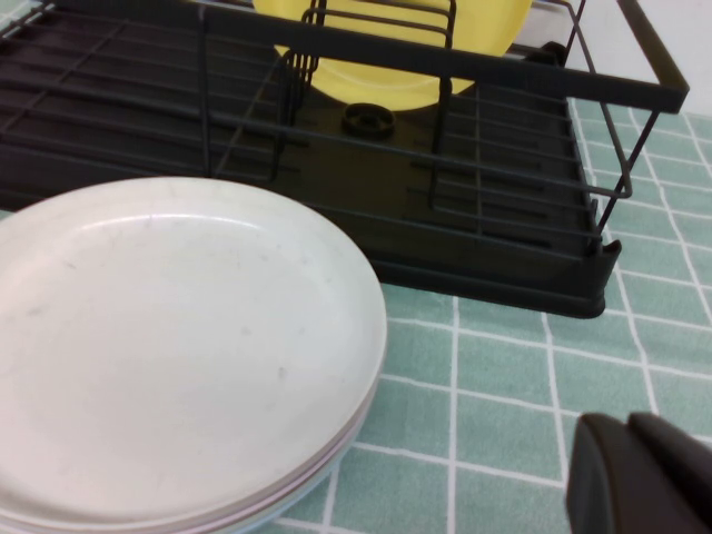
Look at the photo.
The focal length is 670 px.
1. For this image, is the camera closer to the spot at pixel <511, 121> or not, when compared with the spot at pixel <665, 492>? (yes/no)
No
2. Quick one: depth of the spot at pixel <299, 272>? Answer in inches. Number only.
12.8
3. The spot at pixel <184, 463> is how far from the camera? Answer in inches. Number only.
10.0
